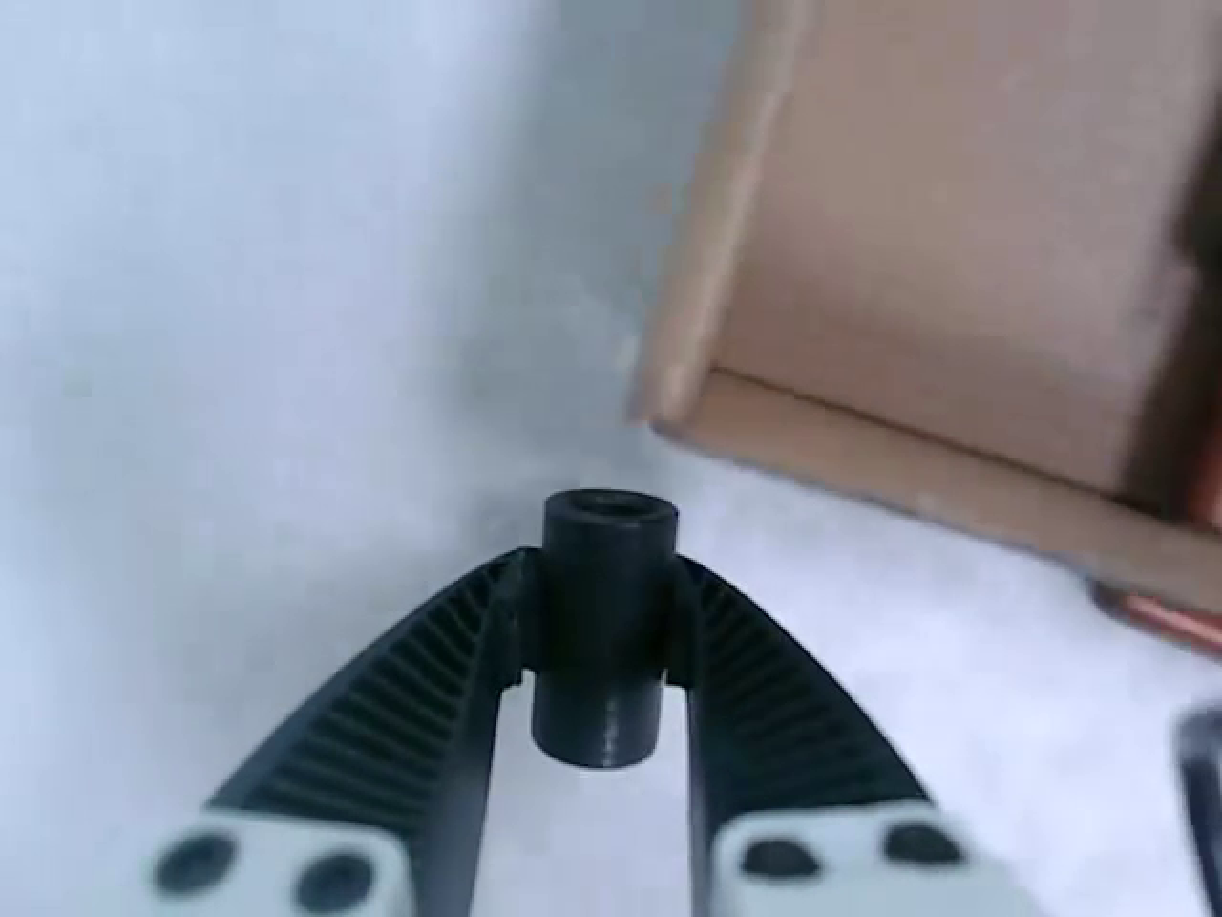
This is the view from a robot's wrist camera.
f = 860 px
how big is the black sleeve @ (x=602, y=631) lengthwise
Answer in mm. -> Around 41 millimetres, longest side.
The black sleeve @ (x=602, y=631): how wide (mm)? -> 19 millimetres wide.
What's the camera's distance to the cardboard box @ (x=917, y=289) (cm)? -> It's about 12.4 centimetres away.
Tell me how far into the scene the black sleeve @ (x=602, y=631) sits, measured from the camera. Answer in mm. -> Maybe 120 millimetres.
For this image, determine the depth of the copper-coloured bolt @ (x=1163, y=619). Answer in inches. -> 4.9 inches or so.
